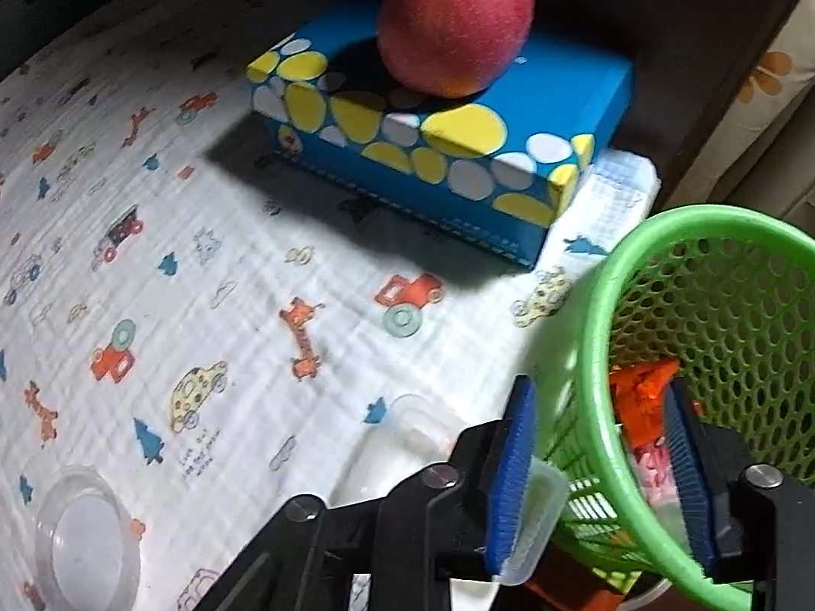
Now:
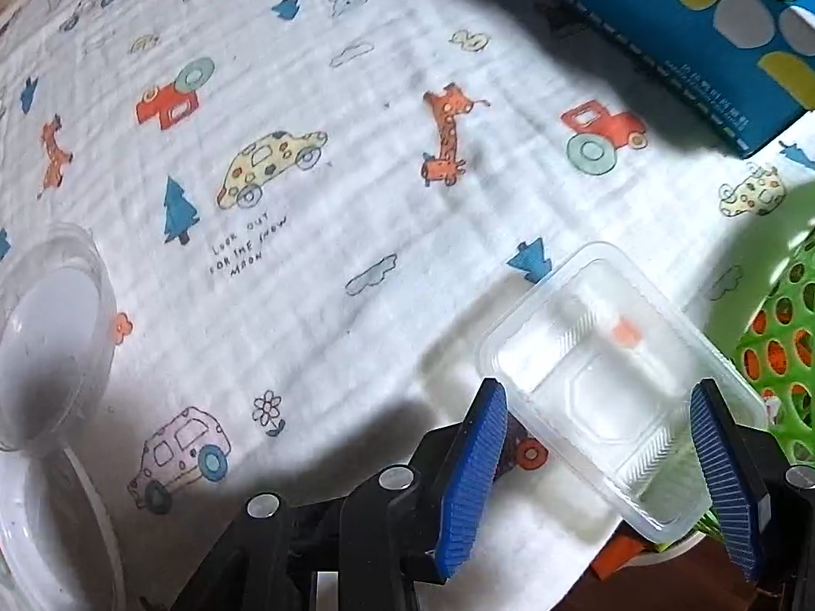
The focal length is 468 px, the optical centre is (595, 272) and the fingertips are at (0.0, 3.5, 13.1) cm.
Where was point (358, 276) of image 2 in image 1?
[275, 456]
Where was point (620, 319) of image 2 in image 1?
[448, 438]
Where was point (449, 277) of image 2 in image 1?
[330, 442]
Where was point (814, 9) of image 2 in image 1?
[520, 145]
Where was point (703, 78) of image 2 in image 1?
[472, 224]
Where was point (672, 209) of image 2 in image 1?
[473, 341]
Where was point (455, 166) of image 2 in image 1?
[313, 362]
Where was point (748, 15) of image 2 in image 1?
[471, 175]
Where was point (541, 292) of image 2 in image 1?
[386, 435]
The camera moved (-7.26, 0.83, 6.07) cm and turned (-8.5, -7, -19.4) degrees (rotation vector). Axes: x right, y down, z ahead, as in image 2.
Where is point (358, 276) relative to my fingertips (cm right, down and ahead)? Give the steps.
Match in image 1: (275, 456)
Lens distortion: too large to triangulate
Estimated depth ~ 14.8 cm
Right of the camera ~ -8.3 cm
Down from the camera ~ 0.1 cm
Offset = (right, down, depth) - fingertips = (-8.3, 0.1, 14.8) - (0.0, 3.5, 13.1) = (-8.3, -3.4, 1.7) cm
Between the fingers? no
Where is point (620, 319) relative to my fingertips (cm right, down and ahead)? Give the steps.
Match in image 1: (448, 438)
Lens distortion: too large to triangulate
Estimated depth ~ 17.1 cm
Right of the camera = (x - centre x) * depth / focal length = (620 - 595) * 17.1 / 468 = 0.9 cm
Down from the camera = (y - centre y) * depth / focal length = (319 - 272) * 17.1 / 468 = 1.7 cm
Offset = (right, down, depth) - fingertips = (0.9, 1.7, 17.1) - (0.0, 3.5, 13.1) = (0.9, -1.8, 4.0) cm
Between the fingers? no
